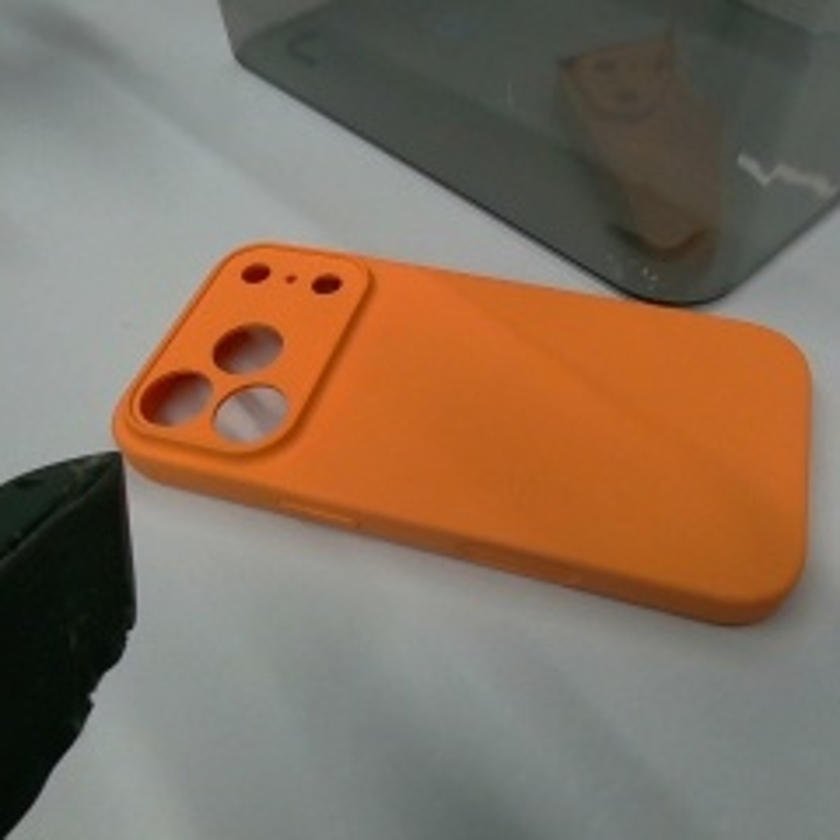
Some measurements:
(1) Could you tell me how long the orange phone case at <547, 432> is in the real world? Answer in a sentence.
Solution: I'd guess 147 mm.
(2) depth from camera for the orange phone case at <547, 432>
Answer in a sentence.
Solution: The camera is 164 mm from the orange phone case at <547, 432>.
